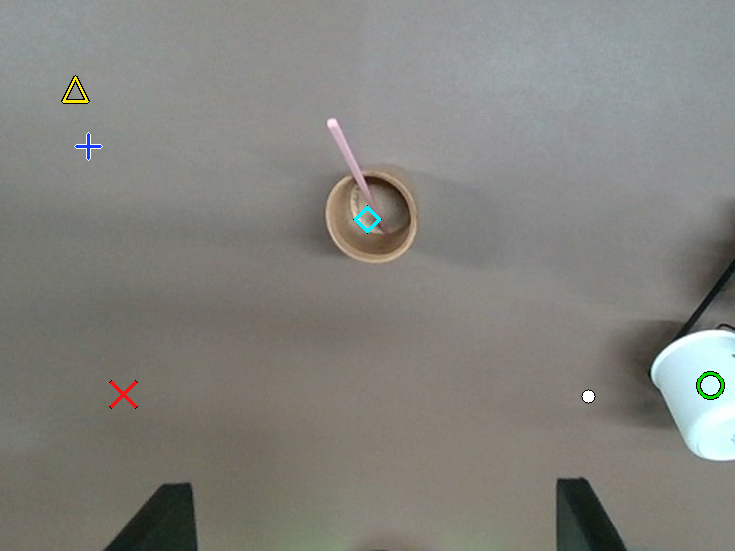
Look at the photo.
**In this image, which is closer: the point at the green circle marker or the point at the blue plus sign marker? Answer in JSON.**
{"answer": "point at the green circle marker"}

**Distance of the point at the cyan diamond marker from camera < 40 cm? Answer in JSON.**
{"answer": false}

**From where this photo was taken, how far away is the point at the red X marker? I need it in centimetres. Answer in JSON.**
{"answer_cm": 74.6}

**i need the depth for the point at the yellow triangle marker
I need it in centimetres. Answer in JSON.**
{"answer_cm": 66.1}

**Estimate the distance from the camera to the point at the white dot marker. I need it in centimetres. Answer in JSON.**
{"answer_cm": 68.1}

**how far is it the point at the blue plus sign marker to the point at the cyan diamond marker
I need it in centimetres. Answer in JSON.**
{"answer_cm": 31.2}

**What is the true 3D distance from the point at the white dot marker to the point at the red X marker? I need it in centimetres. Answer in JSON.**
{"answer_cm": 54.0}

